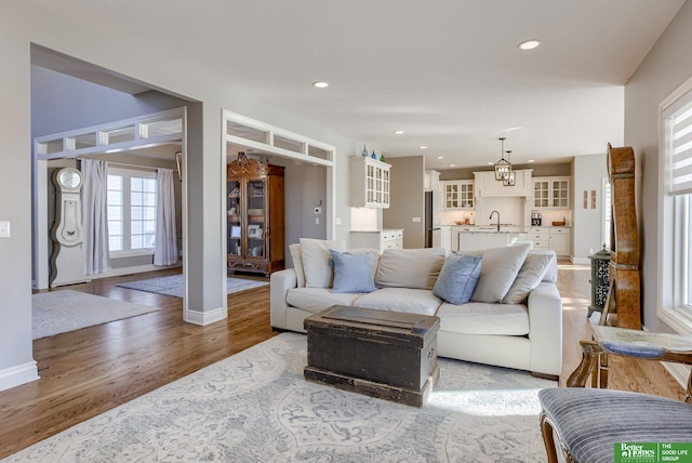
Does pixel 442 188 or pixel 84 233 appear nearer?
pixel 84 233

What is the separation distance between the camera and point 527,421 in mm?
2092

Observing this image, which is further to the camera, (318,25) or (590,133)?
(590,133)

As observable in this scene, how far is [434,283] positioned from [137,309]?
11.6 feet

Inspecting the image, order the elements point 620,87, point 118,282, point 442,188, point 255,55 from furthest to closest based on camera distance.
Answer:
1. point 442,188
2. point 118,282
3. point 620,87
4. point 255,55

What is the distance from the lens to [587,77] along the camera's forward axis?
3.89 meters

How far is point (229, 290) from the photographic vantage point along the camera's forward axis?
5719 mm

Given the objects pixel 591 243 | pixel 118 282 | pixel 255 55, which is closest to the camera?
pixel 255 55

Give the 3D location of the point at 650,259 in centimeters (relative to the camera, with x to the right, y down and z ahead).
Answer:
(263, 24, 325)

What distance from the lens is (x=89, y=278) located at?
6.43m

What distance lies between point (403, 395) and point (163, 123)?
16.0 ft

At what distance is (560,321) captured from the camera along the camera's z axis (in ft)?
8.71

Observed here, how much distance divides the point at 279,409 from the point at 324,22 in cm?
268

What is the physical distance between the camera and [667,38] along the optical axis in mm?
2875

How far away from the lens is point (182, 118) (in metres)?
4.04

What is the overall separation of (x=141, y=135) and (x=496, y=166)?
18.0 ft

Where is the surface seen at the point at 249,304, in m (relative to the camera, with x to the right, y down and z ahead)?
(-1.25, 0.95, 4.88)

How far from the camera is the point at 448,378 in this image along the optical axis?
105 inches

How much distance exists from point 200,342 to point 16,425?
4.79 ft

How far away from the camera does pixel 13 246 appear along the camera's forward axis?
2.55 m

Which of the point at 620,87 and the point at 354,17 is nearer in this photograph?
the point at 354,17

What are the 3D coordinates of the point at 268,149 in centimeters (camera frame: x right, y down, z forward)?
(-97, -103, 473)

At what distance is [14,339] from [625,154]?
16.8 feet
